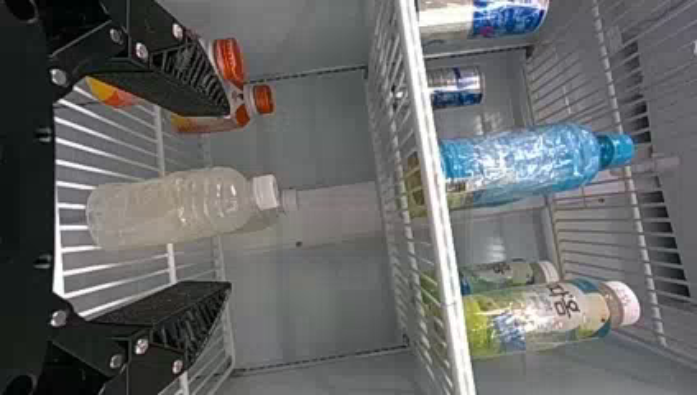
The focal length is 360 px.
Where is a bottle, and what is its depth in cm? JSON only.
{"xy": [188, 206], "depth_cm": 29.3}
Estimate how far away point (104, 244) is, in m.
0.298
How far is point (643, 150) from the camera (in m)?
0.607
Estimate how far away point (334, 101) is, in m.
0.609
